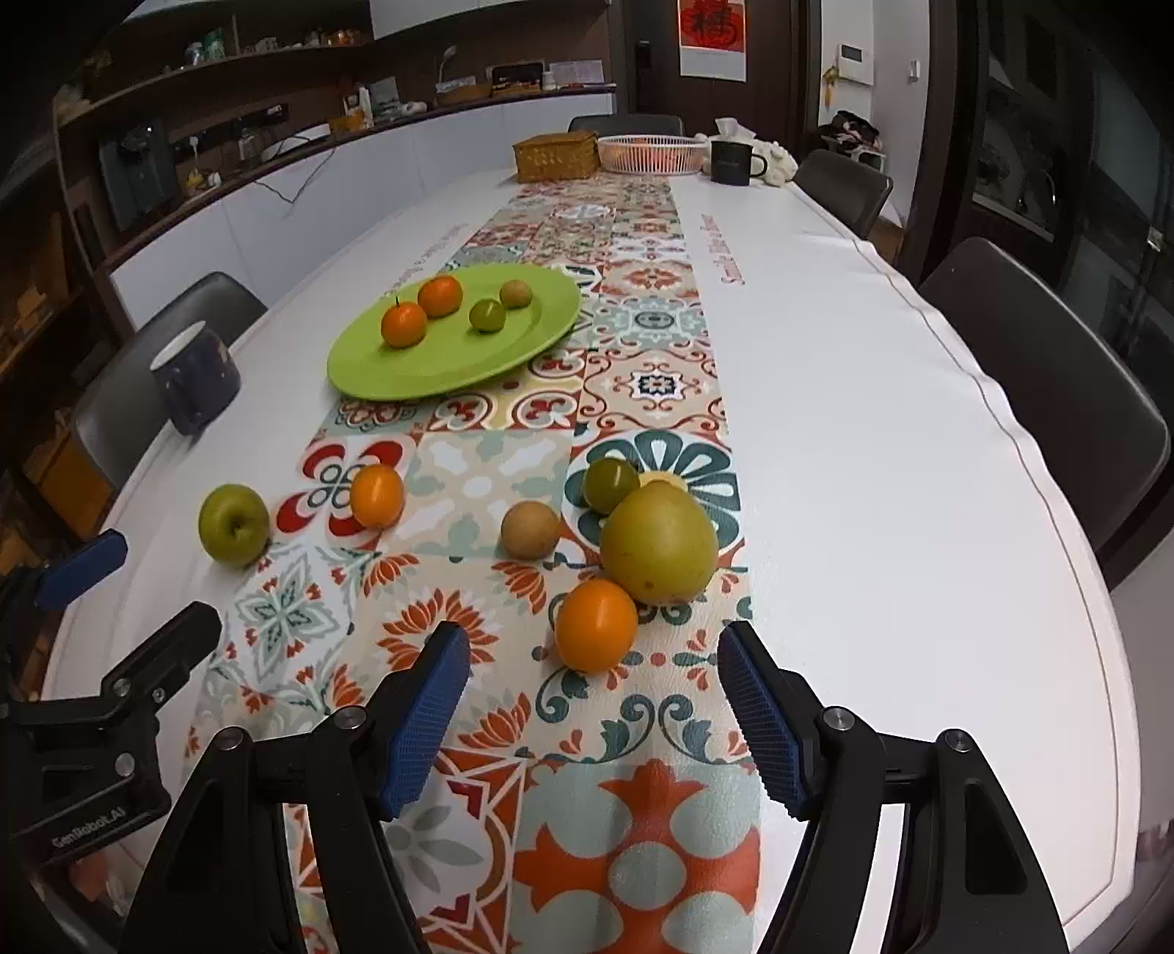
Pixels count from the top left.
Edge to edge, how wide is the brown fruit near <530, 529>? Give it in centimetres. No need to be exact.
Probably around 3cm.
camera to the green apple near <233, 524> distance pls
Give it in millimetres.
Roughly 199mm from the viewpoint.
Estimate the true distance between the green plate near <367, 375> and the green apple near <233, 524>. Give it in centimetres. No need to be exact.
I'd say 16cm.
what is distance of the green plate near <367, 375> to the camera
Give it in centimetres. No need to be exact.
It's roughly 31cm from the lens.
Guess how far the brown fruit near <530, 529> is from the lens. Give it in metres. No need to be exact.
Maybe 0.20m.
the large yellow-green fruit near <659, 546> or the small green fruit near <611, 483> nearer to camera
The large yellow-green fruit is nearer.
